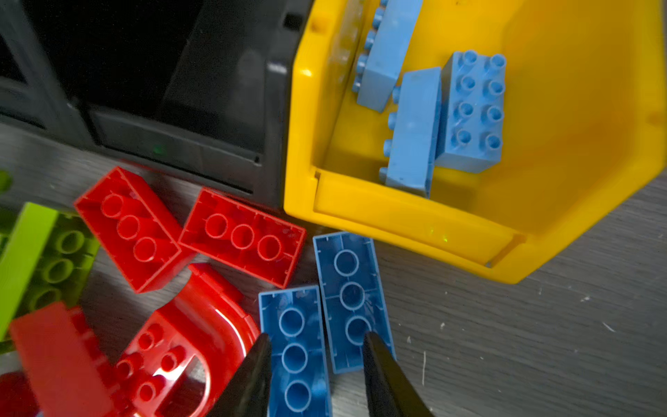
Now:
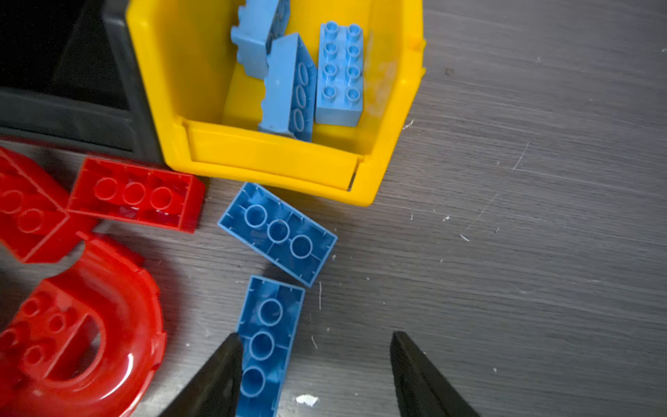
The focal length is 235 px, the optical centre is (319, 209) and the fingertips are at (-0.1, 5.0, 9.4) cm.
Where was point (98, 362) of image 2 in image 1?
[203, 407]
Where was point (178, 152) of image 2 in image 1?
[301, 200]
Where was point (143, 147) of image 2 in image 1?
[265, 191]
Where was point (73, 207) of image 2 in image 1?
[184, 240]
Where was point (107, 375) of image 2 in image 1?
out of view
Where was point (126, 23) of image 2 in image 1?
[291, 73]
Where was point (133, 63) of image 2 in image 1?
[284, 111]
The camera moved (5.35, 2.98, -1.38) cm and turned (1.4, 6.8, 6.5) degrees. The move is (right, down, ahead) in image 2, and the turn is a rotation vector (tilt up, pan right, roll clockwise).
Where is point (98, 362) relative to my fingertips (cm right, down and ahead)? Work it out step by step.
Same point in image 1: (203, 407)
Lens distortion: small
Corrected for the turn = (203, 407) rotated by (-1.4, -6.8, -6.5) degrees = (189, 445)
Shift in x = 189 - 98 = 91 px
Pixels from centre = 189 - 319 = -130 px
Depth = (focal length * move right - pixels from centre * move ahead) / shift = (235 * 5.35 - (-130) * (-1.38)) / 91 = (1257.25 - 179.4) / 91 = 1077.85 / 91 = 11.8 cm
Right of the camera ~ -11.1 cm
Down from the camera ~ 7.2 cm
Offset = (right, down, depth) - fingertips = (-11.1, 7.2, 11.8) - (-0.1, 5.0, 9.4) = (-11.0, 2.2, 2.4) cm
Is that point where the fingertips would close? no
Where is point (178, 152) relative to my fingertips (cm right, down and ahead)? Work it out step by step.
Same point in image 1: (301, 200)
Lens distortion: small
Corrected for the turn = (301, 200) rotated by (-1.4, -6.8, -6.5) degrees = (272, 209)
Shift in x = 272 - 178 = 94 px
Pixels from centre = 272 - 319 = -47 px
Depth = (focal length * move right - pixels from centre * move ahead) / shift = (235 * 5.35 - (-47) * (-1.38)) / 94 = (1257.25 - 64.86) / 94 = 1192.39 / 94 = 12.7 cm
Right of the camera = (x - centre x) * depth / focal length = (178 - 319) * 12.7 / 235 = -7.6 cm
Down from the camera = (y - centre y) * depth / focal length = (152 - 209) * 12.7 / 235 = -3.1 cm
Offset = (right, down, depth) - fingertips = (-7.6, -3.1, 12.7) - (-0.1, 5.0, 9.4) = (-7.5, -8.1, 3.3) cm
Is that point where the fingertips would close? no
